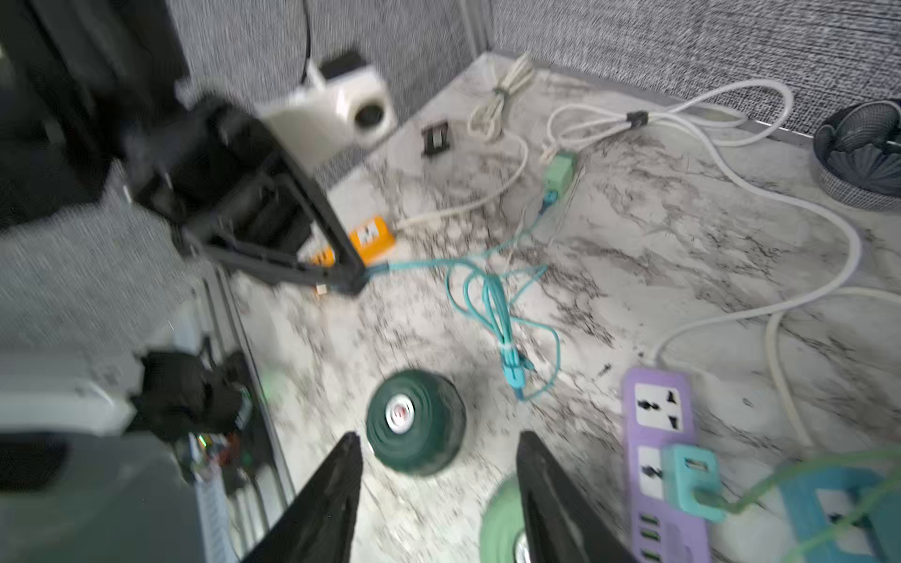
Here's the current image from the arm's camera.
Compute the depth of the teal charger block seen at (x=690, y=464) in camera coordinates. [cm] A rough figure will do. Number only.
22
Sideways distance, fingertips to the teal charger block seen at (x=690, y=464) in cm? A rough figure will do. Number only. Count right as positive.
18
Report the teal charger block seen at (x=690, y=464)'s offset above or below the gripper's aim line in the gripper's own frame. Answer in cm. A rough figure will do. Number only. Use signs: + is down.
12
